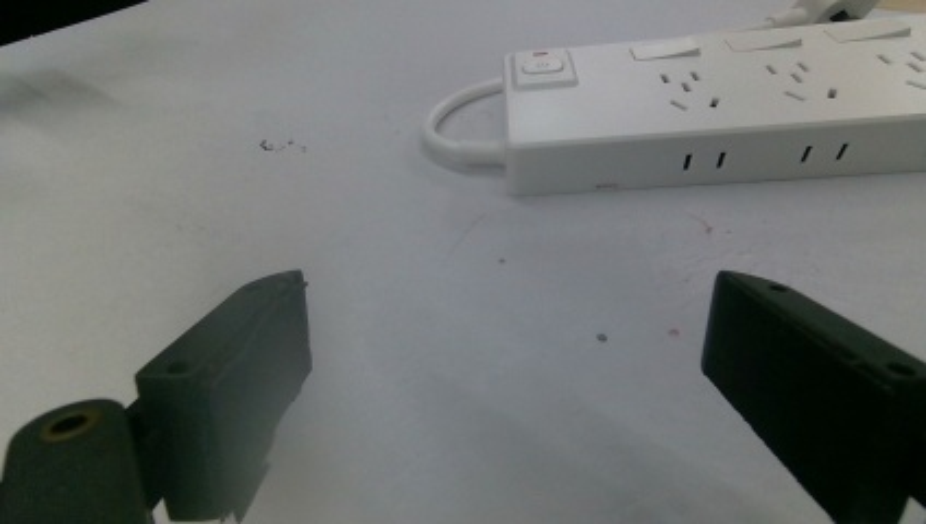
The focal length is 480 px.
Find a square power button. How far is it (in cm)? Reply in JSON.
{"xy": [542, 68], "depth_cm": 22.0}
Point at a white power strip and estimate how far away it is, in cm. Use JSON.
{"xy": [791, 103], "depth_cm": 18.2}
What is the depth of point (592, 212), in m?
0.188
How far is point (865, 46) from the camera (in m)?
0.204
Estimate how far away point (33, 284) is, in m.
0.197
